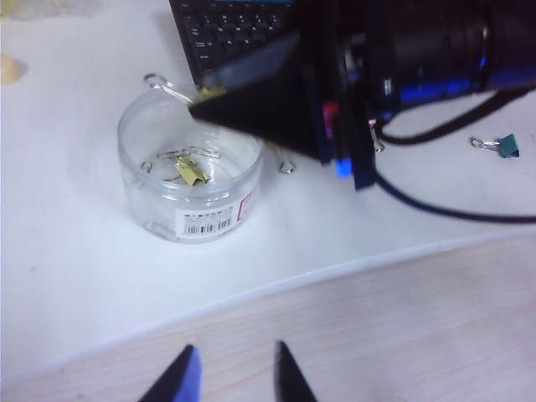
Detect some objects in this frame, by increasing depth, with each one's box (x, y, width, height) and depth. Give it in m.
clear plastic container: [118, 89, 144, 154]; 0.306 m
teal binder clip: [470, 134, 50, 24]; 0.413 m

